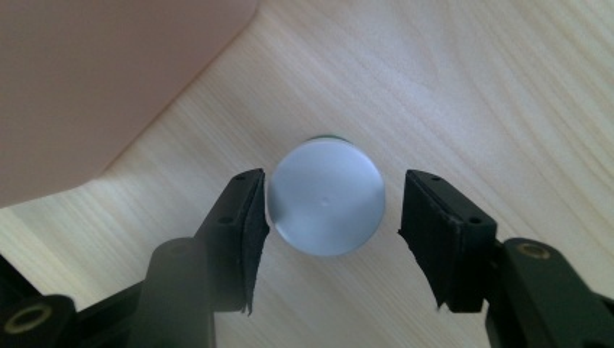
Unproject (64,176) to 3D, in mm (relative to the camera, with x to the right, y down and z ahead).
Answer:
(-104, 1, 134)

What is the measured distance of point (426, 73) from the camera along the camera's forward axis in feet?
0.48

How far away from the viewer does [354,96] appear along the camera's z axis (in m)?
0.15

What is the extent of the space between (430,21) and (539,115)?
0.07 m

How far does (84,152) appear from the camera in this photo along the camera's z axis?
0.430 ft

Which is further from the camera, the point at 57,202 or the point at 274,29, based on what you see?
the point at 57,202

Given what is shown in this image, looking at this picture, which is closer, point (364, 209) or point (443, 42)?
point (364, 209)

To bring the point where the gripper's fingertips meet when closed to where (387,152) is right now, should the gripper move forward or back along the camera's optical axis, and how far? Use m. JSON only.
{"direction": "forward", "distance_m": 0.043}

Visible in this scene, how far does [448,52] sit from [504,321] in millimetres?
121

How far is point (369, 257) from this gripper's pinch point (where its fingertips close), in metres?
0.07

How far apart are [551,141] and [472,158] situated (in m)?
0.04

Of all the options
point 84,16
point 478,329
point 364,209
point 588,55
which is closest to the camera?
point 84,16

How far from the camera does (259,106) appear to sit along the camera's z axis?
0.16 metres

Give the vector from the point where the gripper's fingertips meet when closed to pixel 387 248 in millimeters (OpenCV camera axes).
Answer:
(33, 30, 51)

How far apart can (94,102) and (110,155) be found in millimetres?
55

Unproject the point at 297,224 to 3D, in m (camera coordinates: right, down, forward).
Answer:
(-0.003, 0.017, 0.108)

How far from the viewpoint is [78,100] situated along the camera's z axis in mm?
100

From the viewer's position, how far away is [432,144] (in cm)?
15.3

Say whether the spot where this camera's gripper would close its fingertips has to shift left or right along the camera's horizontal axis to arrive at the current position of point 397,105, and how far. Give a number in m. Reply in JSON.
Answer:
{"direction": "right", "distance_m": 0.035}

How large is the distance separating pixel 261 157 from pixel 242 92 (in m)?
0.03

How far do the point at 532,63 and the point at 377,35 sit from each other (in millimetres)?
72

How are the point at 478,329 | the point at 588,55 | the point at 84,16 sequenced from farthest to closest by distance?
1. the point at 478,329
2. the point at 588,55
3. the point at 84,16

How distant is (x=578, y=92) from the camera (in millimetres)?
143

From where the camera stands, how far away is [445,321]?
0.17m

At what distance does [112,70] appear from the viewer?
100mm

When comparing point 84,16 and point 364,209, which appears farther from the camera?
point 364,209

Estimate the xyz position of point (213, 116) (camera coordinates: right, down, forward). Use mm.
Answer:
(-46, -29, 158)
